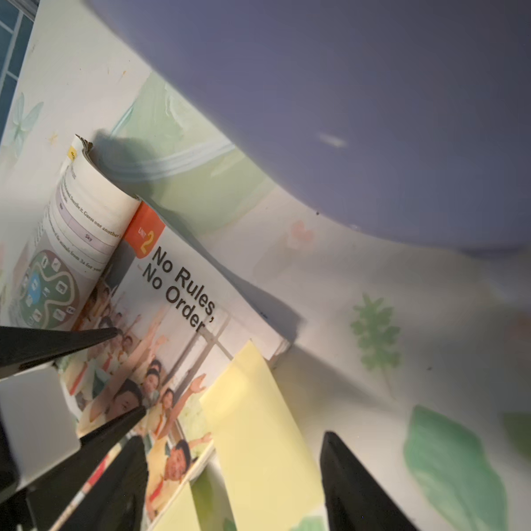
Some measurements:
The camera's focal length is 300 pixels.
Prompt: Using column numbers that increase to the right, is the column of the yellow sticky note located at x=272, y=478 the bigger number compared with the page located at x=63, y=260?
Response: Yes

Prompt: If the page gets picked up only if it is not closer to the camera than the yellow sticky note, does the page get picked up?
Response: Yes

Prompt: Suppose the page gets nudged to the right in the picture; would it end up more centred?
Response: Yes

Prompt: Moving straight at a fixed speed, which of the yellow sticky note or the page would take the camera more seconds to touch?
Response: The page

Prompt: A caption banner slides in from one edge of the photo. From which edge, bottom or top, must it come to cover the page before the yellow sticky note?
Response: Top

